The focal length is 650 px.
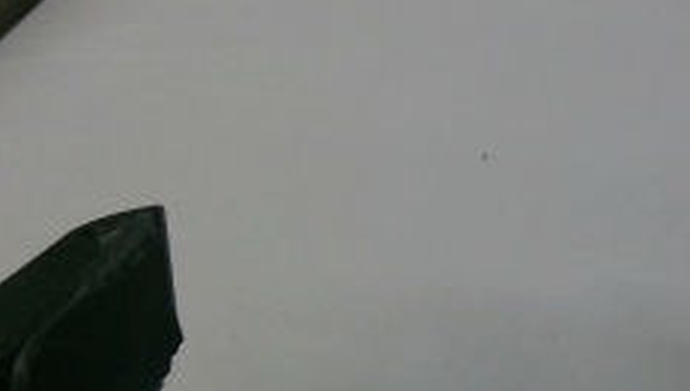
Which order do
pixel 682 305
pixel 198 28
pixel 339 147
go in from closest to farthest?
pixel 682 305 → pixel 339 147 → pixel 198 28

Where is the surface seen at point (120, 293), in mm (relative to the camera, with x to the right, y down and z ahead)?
(-25, 11, 77)

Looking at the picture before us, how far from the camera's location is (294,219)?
0.646 ft

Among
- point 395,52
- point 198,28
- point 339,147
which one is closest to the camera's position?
point 339,147

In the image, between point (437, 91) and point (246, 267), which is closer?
point (246, 267)

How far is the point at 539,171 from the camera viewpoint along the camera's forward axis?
18.0cm

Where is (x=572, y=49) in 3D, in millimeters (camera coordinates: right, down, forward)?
(76, -49, 209)

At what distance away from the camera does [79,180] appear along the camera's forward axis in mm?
242

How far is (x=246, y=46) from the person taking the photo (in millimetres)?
268

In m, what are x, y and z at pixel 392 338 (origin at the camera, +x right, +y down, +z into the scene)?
(0.012, 0.035, 0.161)

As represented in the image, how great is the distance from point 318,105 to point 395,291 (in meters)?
0.085

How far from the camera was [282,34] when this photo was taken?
10.48 inches

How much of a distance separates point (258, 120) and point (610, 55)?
0.400 ft

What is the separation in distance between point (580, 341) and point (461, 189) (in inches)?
2.27

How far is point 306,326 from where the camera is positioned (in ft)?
0.561

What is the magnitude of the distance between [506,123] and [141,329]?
0.466 feet

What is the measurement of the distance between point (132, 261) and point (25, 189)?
0.625ft

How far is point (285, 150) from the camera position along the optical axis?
0.719ft

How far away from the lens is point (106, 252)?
0.079 meters

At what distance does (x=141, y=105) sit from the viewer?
26.1cm

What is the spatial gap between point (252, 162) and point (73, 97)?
0.107 metres

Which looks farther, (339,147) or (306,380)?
(339,147)

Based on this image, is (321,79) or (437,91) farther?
(321,79)
